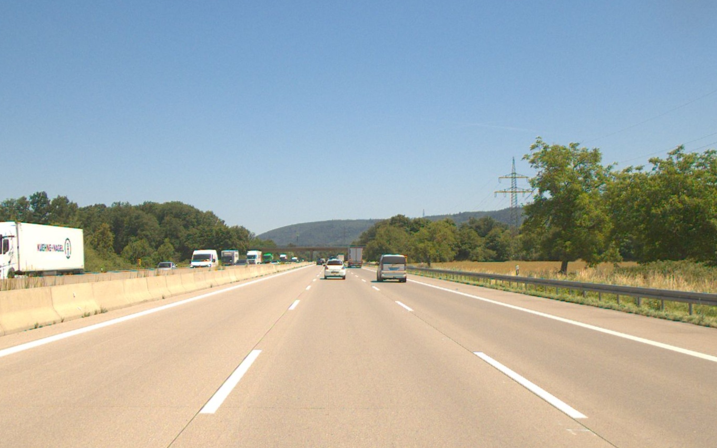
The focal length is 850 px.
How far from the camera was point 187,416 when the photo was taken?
8.35 metres

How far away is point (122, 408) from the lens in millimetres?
8598

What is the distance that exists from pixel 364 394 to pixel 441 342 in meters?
6.28

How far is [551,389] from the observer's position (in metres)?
10.2

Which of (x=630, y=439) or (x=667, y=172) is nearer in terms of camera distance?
(x=630, y=439)

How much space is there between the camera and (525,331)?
18.5 metres

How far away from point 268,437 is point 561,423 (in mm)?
2803

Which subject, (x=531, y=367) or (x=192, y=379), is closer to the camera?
(x=192, y=379)

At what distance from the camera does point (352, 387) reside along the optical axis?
10282 millimetres

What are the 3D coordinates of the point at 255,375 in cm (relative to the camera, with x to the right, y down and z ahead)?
(-136, 191, 1115)

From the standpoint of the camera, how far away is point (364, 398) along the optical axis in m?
9.33

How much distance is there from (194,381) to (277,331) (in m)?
7.62

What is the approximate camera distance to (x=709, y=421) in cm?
810

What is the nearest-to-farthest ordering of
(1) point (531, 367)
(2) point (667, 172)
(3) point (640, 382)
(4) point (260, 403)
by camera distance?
(4) point (260, 403), (3) point (640, 382), (1) point (531, 367), (2) point (667, 172)

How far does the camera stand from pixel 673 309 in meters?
27.0

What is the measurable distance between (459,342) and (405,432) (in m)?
8.38

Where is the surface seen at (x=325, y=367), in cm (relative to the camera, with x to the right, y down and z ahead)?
(-46, 196, 1210)

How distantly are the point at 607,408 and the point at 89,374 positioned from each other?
664cm

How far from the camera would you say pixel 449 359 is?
13120mm

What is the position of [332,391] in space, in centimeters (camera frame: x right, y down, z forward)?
(-31, 186, 984)

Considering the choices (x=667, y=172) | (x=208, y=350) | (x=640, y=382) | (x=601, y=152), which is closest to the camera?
(x=640, y=382)

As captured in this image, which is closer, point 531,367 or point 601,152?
point 531,367

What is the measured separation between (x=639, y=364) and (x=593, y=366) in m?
0.78
